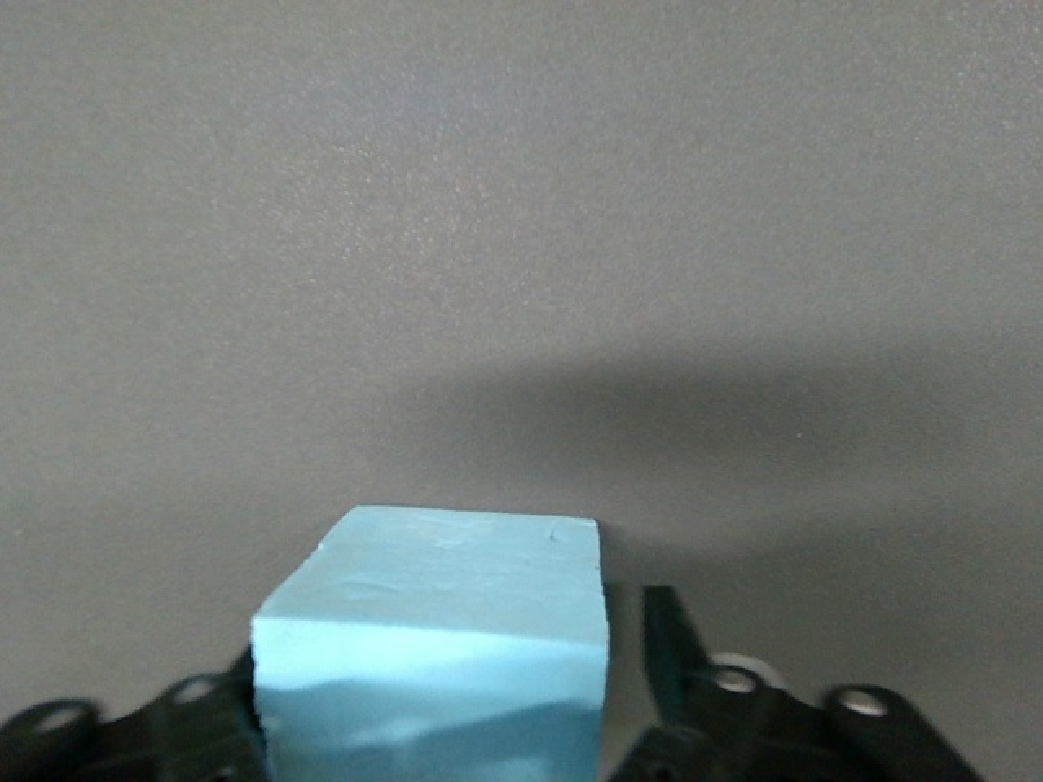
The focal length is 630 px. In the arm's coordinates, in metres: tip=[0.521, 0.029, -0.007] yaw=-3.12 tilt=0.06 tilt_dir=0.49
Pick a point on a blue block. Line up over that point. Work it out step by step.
Blue block: pixel (432, 654)
Going straight down, the gripper lands at: (486, 636)
Gap right in the image ≈ -0.001 m
Gap up in the image ≈ 0.028 m, after correcting for the viewing angle (in raw pixels, the point is below the landing spot)
Image right, in the arm's axes = (cos(yaw), sin(yaw)) = (cos(-3.12), sin(-3.12)) = (-1.000, -0.022)
Image up, in the arm's axes = (-sin(yaw), cos(yaw)) = (0.022, -1.000)
Move = gap right × image right + gap up × image up = -0.001 × (-1.000, -0.022) + 0.028 × (0.022, -1.000) = (0.002, -0.028) m
Goal = tip + move = (0.521, 0.029) + (0.002, -0.028) = (0.523, 0.001) m
Distance to move = √(0.002² + (-0.028)²) = 0.028 m
Lined up before the move (within 0.02 m)? 0.028 ≥ 0.02, so no
